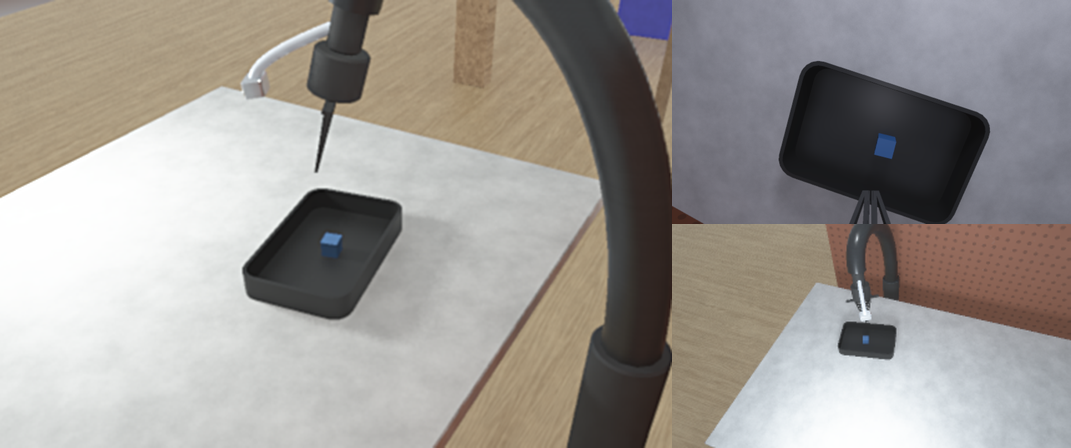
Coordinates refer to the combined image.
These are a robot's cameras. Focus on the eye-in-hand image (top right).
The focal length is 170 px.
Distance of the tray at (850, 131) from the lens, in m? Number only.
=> 0.259
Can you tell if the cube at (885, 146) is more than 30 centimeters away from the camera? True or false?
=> False.
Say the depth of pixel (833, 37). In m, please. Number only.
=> 0.246
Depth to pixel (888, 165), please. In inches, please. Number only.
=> 10.3
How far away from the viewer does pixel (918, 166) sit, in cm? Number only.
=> 25.9
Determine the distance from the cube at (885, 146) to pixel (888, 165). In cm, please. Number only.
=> 4.6
